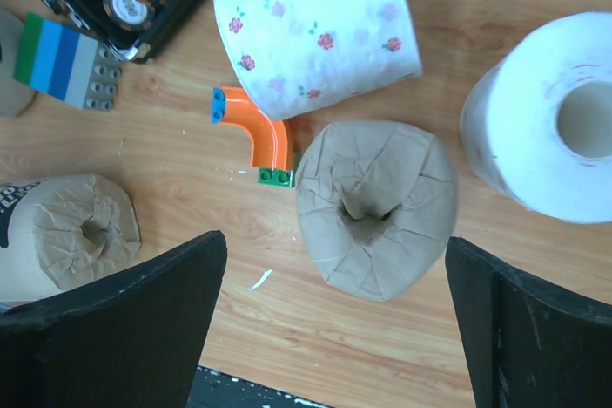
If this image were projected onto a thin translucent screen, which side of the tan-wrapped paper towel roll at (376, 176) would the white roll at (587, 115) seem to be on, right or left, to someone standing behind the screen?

left

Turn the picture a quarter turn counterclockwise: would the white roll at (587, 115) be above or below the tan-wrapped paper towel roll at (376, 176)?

above

